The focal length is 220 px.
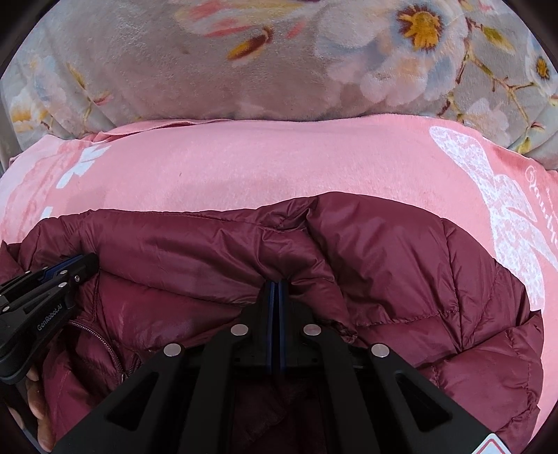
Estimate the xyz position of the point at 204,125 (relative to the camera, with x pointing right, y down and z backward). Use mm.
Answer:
(-104, -150, -257)

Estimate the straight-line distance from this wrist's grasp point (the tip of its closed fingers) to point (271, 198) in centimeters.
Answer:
6.7

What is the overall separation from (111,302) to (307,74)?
28.6 cm

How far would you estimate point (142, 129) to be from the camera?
0.881 feet

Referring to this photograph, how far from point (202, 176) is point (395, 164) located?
0.178 metres

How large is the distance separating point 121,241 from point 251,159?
0.421ft

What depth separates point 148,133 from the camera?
0.256 meters

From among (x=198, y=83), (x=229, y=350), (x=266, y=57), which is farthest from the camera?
(x=198, y=83)

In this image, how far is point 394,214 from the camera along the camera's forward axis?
106 millimetres

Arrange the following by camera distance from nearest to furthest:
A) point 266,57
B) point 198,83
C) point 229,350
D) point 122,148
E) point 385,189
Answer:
point 229,350
point 385,189
point 266,57
point 198,83
point 122,148

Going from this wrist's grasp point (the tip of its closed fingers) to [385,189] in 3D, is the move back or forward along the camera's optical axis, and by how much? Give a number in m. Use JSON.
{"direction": "forward", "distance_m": 0.024}

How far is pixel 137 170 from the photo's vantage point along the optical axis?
0.647 ft

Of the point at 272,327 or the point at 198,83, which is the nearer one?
the point at 272,327

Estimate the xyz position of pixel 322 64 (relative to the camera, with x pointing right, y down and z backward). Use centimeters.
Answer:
(4.7, -19.0, -18.4)

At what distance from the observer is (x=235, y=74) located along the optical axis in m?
0.199

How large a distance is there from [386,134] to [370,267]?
20.7cm

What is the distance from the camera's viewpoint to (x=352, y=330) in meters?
0.090

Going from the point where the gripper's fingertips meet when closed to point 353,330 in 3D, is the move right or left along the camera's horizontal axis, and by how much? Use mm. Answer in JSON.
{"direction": "right", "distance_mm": 33}

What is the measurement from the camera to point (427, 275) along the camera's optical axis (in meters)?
0.092

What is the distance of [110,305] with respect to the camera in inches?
4.16

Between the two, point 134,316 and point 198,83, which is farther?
point 198,83

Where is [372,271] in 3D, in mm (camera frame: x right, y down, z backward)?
(44, 18, -96)

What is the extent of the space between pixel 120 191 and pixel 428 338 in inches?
10.97

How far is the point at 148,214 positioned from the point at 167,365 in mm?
111

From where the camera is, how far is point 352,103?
24.1cm

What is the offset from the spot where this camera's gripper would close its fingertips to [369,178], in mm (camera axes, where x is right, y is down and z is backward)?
(72, -82, -32)

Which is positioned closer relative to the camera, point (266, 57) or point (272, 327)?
point (272, 327)
